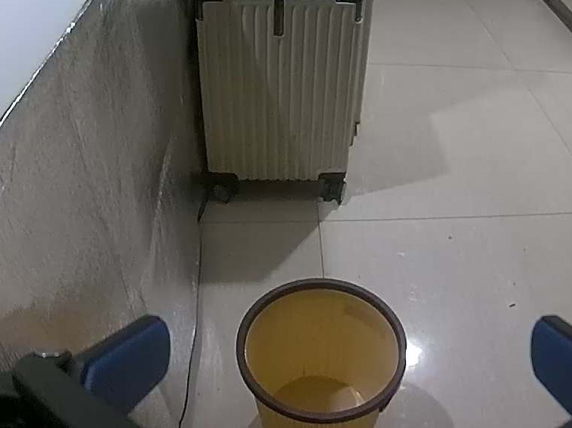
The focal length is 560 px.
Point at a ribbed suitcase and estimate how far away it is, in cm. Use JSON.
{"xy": [277, 28], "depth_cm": 108.8}
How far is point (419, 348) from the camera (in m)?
1.083
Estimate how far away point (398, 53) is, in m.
2.034
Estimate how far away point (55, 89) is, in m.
0.410
